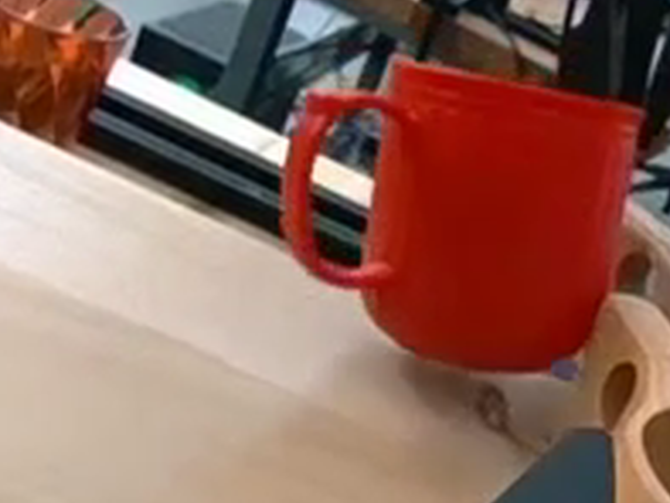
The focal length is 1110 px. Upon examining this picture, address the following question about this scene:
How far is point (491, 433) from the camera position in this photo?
36.7 centimetres

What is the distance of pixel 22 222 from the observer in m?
0.386

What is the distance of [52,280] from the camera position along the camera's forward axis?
0.361 m

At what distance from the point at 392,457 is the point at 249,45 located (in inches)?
69.99

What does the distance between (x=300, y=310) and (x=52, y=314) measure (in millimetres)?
87

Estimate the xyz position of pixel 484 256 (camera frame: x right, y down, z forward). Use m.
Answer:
(0.045, 0.001, 0.331)

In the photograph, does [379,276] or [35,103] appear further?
[35,103]

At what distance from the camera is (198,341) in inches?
14.12

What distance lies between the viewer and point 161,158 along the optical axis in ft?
2.748

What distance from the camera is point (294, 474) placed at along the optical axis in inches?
12.32

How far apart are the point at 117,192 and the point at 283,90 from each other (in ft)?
6.265

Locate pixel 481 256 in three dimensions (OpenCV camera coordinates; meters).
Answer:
(0.044, 0.001, 0.331)

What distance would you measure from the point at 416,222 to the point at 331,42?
2117 millimetres

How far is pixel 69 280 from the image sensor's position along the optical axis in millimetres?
365

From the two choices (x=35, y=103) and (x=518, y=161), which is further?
(x=35, y=103)

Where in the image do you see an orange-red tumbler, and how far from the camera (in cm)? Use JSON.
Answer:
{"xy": [35, 42], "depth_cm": 69.8}

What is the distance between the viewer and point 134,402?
319mm

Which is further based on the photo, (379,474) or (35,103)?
(35,103)
